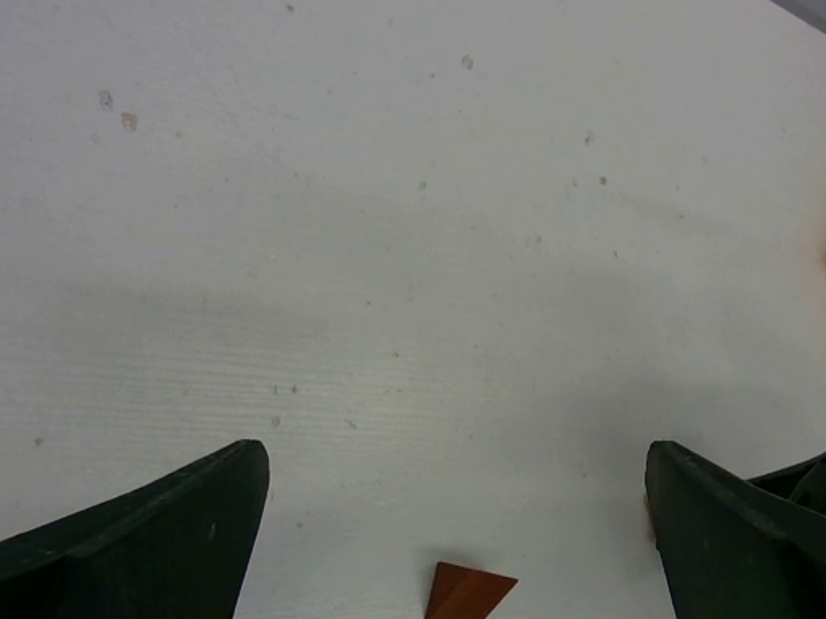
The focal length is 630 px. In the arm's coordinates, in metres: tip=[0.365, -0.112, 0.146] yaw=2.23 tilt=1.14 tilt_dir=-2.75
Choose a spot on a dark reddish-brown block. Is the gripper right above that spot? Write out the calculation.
Dark reddish-brown block: pixel (465, 593)
Where the gripper would land: (290, 504)
Gap right in the picture ≈ 0.080 m
Gap up in the picture ≈ -0.039 m
Picture right, in the arm's axes = (cos(yaw), sin(yaw)) = (cos(2.23), sin(2.23)) = (-0.612, 0.790)
Picture up, in the arm's axes = (-sin(yaw), cos(yaw)) = (-0.790, -0.612)
Move = gap right × picture right + gap up × picture up = 0.080 × (-0.612, 0.790) + (-0.039) × (-0.790, -0.612) = (-0.018, 0.087) m
Target = tip + move = (0.365, -0.112) + (-0.018, 0.087) = (0.347, -0.025) m
Distance to move = √((-0.018)² + 0.087²) = 0.089 m
Lined up (within 0.02 m)? 0.089 ≥ 0.02, so no
